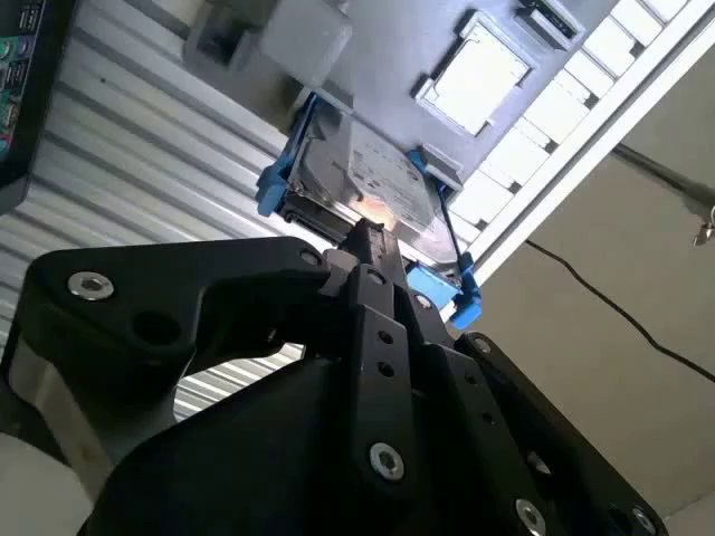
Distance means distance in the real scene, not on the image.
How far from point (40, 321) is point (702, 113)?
4.835 ft

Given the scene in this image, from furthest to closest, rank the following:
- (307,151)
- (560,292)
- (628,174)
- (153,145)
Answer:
(560,292)
(628,174)
(153,145)
(307,151)

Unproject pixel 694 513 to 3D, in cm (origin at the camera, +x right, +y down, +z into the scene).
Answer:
(168.8, 123.3, 218.7)

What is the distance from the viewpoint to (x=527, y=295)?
1.43 m

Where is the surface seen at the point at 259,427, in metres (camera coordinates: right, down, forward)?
(-0.015, 0.026, 0.070)

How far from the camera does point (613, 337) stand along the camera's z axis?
1.55m

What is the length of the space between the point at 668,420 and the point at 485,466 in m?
2.24

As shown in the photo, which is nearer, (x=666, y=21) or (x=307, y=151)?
(x=307, y=151)

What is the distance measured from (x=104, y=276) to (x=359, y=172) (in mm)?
179

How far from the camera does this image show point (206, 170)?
34.6 cm

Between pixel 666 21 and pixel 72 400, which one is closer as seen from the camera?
pixel 72 400

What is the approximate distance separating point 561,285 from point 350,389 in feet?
4.88

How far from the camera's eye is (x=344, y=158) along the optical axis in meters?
0.24

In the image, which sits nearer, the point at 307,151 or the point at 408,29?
the point at 307,151

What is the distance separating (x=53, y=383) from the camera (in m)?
0.07

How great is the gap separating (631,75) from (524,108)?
80 millimetres

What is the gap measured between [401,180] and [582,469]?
0.695ft

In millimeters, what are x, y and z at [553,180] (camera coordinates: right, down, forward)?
(160, -69, 356)

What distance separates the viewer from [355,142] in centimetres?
27.7

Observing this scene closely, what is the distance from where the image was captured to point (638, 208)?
1268 millimetres

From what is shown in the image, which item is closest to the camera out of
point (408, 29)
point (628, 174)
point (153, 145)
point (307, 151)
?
point (307, 151)

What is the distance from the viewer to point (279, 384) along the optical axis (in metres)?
0.08

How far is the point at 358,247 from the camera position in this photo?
0.15 m
